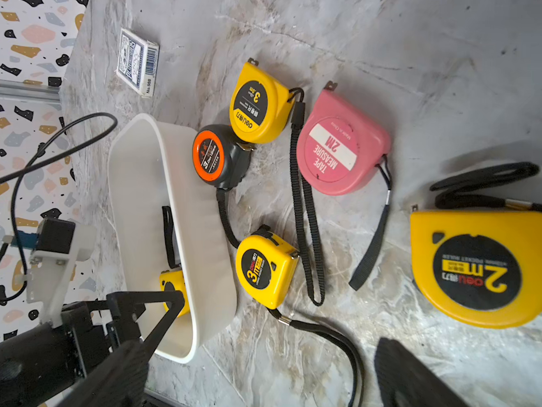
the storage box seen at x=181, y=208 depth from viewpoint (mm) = 265
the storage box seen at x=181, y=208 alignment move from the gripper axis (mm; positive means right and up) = [-79, -40]
